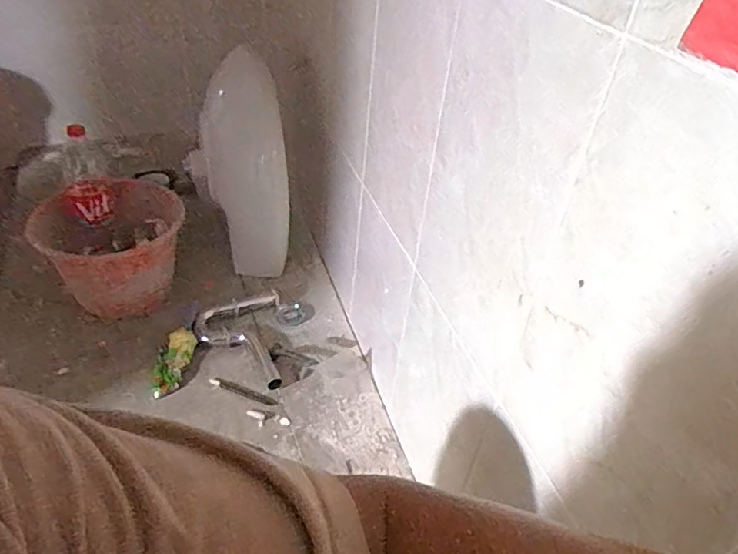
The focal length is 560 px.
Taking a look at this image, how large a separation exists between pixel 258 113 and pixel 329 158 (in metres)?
0.174

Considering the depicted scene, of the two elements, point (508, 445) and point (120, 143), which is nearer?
point (508, 445)

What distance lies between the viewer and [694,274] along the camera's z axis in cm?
36.6

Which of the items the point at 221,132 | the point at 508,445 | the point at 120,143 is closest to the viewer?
the point at 508,445

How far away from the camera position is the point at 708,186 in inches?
13.64

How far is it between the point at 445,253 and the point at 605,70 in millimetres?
349

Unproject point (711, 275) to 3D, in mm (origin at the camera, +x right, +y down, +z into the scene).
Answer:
(216, -1, 354)

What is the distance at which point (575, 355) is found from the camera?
496mm

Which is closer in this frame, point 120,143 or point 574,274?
point 574,274

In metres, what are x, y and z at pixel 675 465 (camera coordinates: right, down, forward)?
(0.226, 0.139, 0.415)

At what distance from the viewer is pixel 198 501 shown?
21.9 cm

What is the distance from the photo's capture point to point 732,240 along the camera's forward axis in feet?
1.105

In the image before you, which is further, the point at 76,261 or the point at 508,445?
the point at 76,261

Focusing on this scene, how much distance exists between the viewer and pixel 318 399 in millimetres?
1059

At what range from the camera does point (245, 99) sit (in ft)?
3.716

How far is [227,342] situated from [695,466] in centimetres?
89.0

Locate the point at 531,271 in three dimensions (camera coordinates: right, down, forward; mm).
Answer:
(156, -5, 536)

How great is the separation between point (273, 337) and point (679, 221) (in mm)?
916

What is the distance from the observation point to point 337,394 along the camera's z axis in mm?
1066

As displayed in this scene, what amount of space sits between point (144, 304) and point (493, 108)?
2.830 ft

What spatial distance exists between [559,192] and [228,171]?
0.941 meters

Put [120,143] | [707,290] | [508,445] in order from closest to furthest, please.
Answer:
[707,290]
[508,445]
[120,143]

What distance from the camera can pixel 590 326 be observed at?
47.3 centimetres
